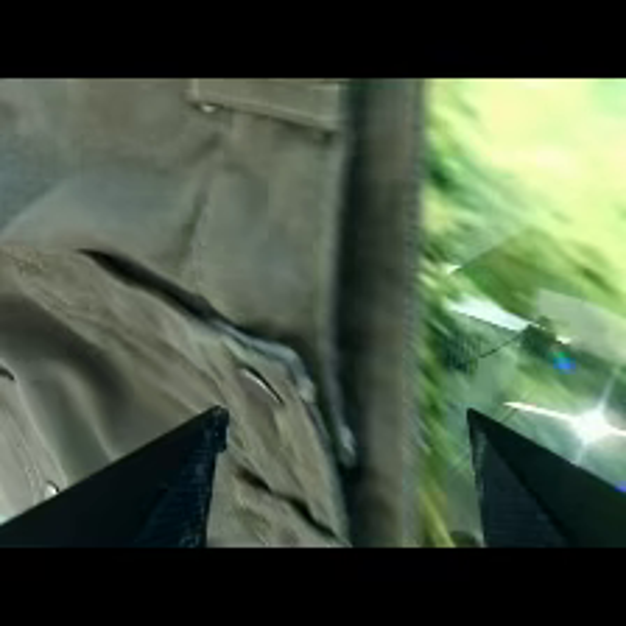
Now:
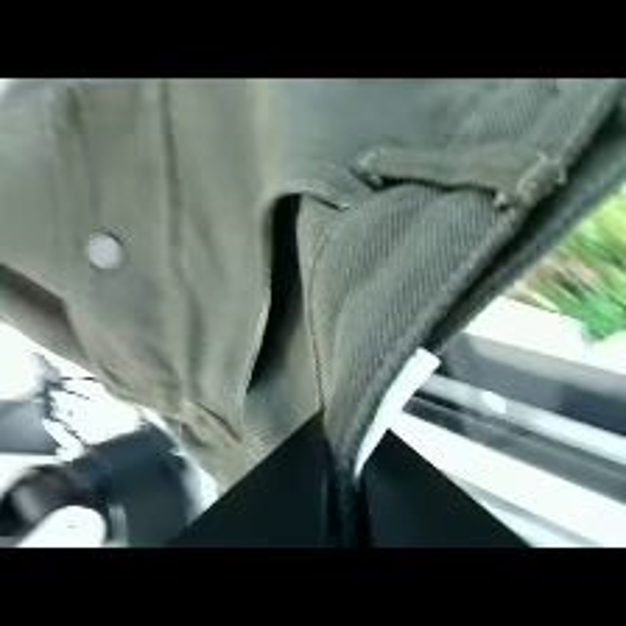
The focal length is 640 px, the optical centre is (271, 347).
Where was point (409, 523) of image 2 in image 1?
on the gripper
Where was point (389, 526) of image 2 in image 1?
on the gripper
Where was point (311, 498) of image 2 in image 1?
on the gripper
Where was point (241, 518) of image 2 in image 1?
on the gripper
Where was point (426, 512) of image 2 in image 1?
on the gripper
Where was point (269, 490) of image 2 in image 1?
on the gripper
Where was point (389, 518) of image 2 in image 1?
on the gripper
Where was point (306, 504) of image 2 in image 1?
on the gripper
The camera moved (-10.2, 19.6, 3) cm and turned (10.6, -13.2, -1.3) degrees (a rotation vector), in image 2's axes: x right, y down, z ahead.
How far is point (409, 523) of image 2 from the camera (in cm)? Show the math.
In image 1: it moves with the camera, so can't triangulate
Depth by eye: about 10.6 cm
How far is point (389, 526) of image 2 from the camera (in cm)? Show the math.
In image 1: it moves with the camera, so can't triangulate
Depth by eye: about 10.8 cm
